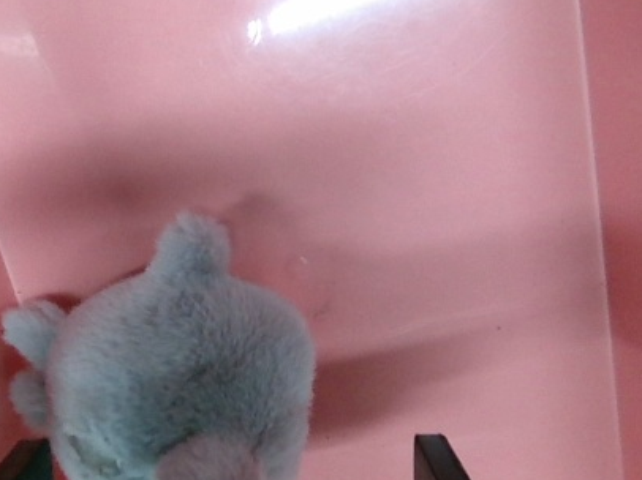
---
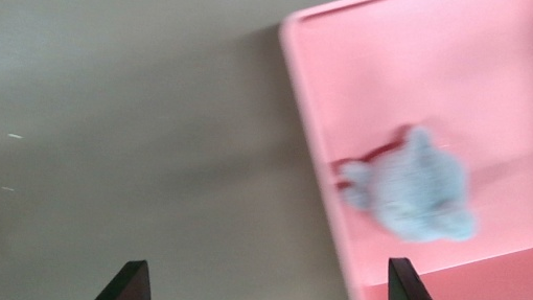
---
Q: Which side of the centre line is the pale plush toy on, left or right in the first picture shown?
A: Left
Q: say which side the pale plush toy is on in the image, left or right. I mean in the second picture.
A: Right
